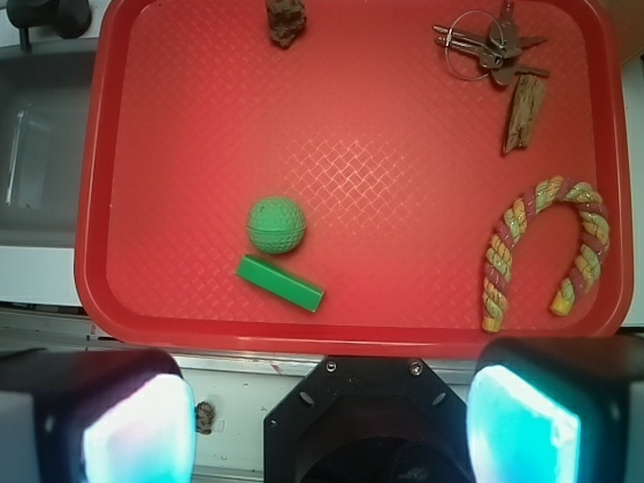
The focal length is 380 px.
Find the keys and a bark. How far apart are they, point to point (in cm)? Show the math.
Keys: pixel (491, 47), depth ≈ 29.7 cm
Bark: pixel (524, 114), depth ≈ 28.6 cm
Offset in the image plane ≈ 6.1 cm
Depth offset = 29.7 − 28.6 = 1.1 cm
Total distance = √(offset in the image plane² + depth offset²) = √(6.1² + 1.1²) = 6.2 cm
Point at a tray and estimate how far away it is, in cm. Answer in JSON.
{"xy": [350, 140], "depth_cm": 30.0}
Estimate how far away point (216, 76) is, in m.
0.309
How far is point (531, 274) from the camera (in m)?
0.283
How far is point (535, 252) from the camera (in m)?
0.284
